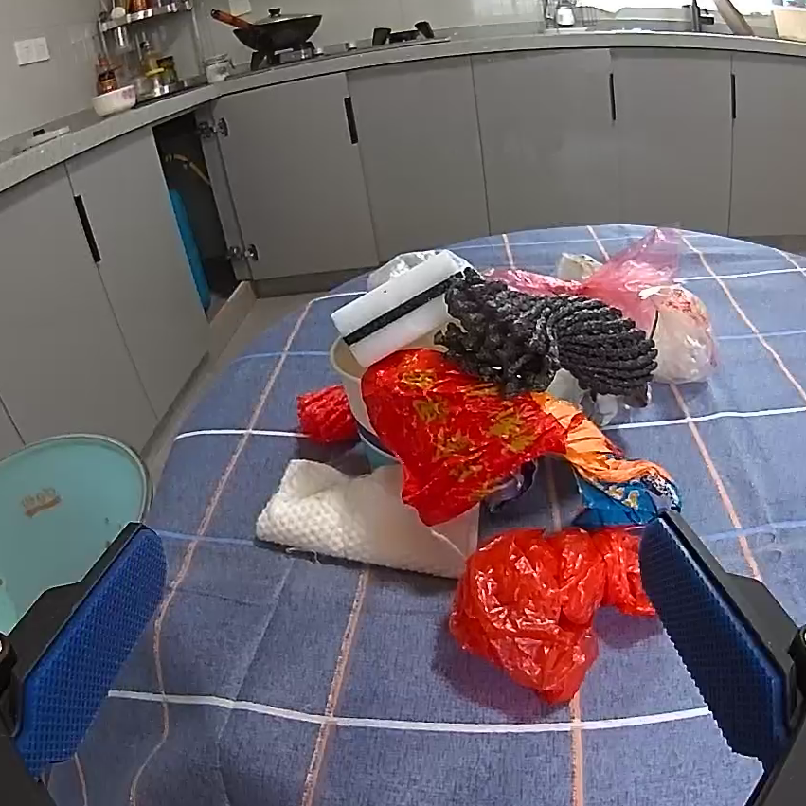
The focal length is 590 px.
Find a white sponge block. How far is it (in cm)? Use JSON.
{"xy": [395, 311], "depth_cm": 24.0}
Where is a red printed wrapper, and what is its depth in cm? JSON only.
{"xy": [461, 434], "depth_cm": 22.1}
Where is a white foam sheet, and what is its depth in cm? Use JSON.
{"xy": [348, 519], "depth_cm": 26.0}
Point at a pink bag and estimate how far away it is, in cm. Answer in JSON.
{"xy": [641, 268], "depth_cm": 31.4}
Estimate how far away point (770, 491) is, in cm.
25.1
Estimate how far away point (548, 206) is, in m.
1.79
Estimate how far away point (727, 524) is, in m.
0.24
